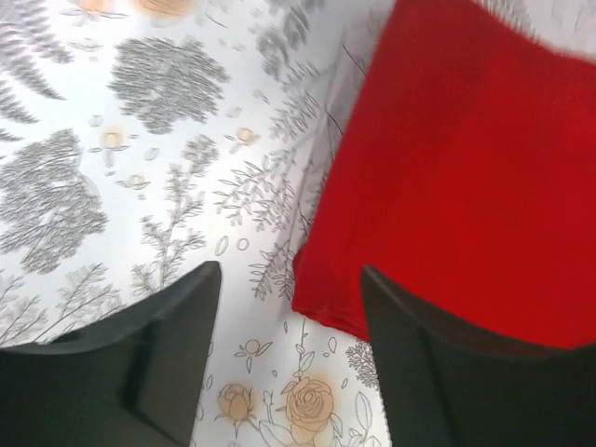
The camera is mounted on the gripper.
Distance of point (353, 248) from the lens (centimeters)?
Maybe 19.4 centimeters.
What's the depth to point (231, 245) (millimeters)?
Looks like 200 millimeters.
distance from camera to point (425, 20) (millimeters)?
Looks like 211 millimeters.
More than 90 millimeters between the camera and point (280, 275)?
yes
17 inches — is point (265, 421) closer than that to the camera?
yes
